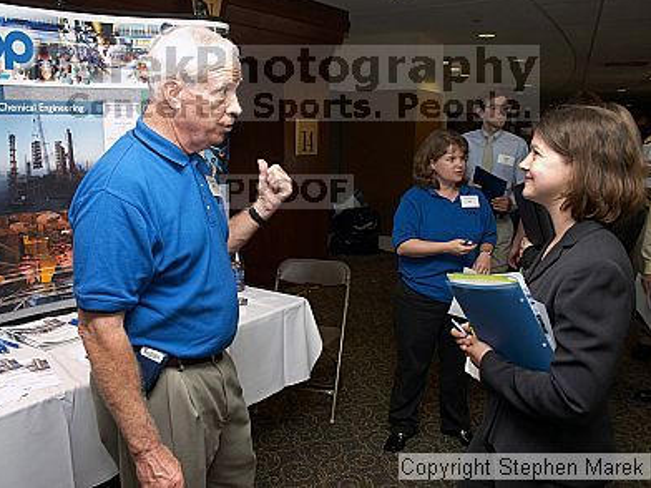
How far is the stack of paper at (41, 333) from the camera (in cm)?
213.0
